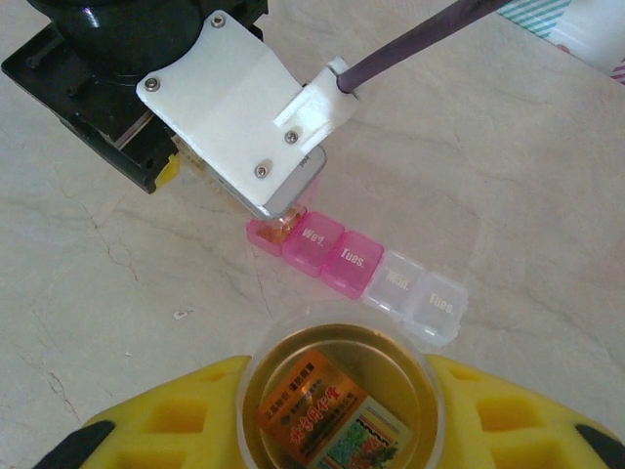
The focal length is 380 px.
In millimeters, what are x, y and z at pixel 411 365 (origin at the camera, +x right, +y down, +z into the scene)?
(19, 24, 70)

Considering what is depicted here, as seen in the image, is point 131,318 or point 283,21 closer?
point 131,318

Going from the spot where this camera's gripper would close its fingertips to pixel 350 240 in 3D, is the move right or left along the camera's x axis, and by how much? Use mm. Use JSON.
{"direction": "right", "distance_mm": 26}

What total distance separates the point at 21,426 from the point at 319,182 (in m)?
0.234

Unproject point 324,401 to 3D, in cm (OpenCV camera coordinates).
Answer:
(0.3, 3.0, 6.8)

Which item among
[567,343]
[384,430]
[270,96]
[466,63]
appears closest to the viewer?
[384,430]

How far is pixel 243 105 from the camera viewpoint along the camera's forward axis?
15.5 centimetres

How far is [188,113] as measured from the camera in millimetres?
151

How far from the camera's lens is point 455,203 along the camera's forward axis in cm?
30.8

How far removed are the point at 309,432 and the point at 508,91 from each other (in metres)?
0.444

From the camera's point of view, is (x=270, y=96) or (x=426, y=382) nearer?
(x=426, y=382)

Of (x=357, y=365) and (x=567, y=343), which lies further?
(x=567, y=343)

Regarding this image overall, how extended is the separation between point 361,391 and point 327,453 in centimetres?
1.2

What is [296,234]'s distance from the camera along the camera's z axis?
0.808 feet

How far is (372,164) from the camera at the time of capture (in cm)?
32.1

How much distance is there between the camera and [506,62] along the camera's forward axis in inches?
17.34

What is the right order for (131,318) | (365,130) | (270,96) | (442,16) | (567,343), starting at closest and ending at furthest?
1. (442,16)
2. (270,96)
3. (131,318)
4. (567,343)
5. (365,130)

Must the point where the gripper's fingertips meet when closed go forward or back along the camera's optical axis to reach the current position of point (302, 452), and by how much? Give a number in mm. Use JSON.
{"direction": "back", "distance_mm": 26}

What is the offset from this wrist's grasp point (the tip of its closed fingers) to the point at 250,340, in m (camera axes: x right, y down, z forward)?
(-0.036, 0.027, 0.134)

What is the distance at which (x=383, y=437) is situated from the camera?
6.7 centimetres

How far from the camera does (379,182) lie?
1.019ft

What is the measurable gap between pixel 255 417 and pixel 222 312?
173 mm

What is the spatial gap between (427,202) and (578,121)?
0.731 feet

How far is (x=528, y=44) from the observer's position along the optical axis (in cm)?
47.0

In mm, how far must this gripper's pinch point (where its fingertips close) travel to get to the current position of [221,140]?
101

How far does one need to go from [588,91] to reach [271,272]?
42.1cm

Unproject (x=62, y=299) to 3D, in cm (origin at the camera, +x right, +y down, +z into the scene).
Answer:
(-14.7, 3.8, 22.8)
